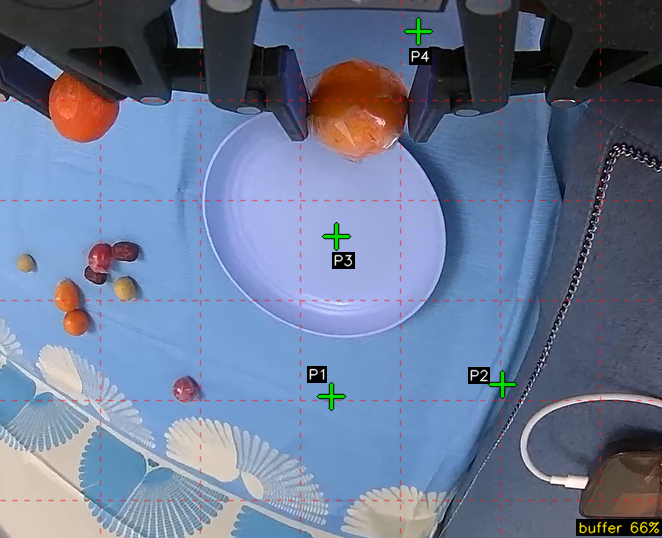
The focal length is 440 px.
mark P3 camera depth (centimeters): 34.8
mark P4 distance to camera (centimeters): 25.4
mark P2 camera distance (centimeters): 36.1
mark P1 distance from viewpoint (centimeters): 46.0
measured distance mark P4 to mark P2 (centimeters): 29.6
